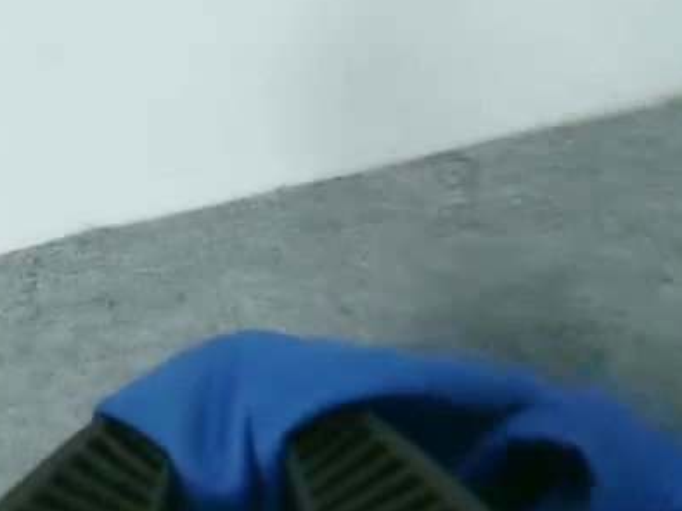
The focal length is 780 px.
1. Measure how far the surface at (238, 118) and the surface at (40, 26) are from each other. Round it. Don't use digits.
Four inches
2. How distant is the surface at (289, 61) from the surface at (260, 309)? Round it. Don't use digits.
Five inches
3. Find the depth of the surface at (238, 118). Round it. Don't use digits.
Fifteen inches
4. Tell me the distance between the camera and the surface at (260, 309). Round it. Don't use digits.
Fifteen inches
